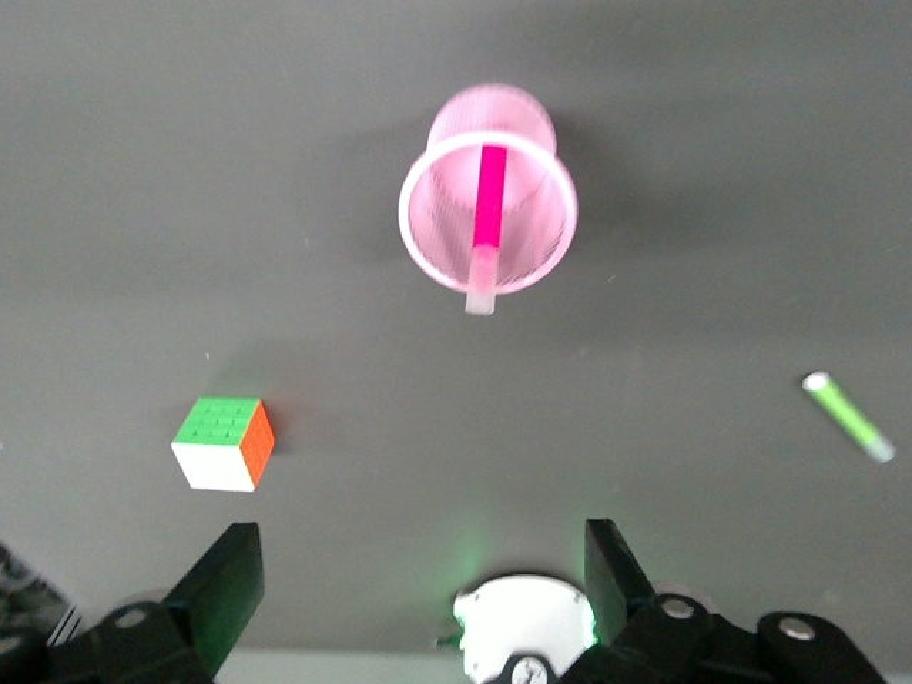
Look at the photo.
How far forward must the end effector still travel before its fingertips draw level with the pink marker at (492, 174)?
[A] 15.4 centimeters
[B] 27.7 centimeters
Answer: A
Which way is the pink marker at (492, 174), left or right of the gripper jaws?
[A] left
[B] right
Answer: B
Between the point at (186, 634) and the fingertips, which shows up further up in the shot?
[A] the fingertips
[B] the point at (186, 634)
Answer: A
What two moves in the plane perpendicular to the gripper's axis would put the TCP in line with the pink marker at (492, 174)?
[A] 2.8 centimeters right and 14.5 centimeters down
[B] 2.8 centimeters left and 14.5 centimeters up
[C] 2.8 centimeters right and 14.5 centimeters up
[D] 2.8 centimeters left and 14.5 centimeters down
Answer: C
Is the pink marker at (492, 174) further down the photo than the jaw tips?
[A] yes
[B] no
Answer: B
